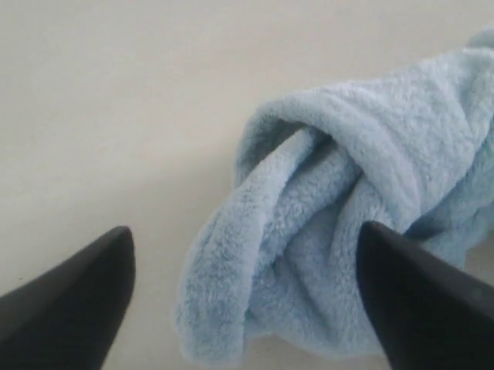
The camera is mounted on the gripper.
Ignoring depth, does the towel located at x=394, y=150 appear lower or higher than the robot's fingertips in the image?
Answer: higher
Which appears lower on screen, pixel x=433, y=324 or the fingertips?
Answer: pixel x=433, y=324
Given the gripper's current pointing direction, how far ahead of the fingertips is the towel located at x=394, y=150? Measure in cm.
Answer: 5.8 centimetres
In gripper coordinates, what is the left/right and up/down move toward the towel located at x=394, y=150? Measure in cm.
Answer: right: 6.3 centimetres; up: 2.0 centimetres
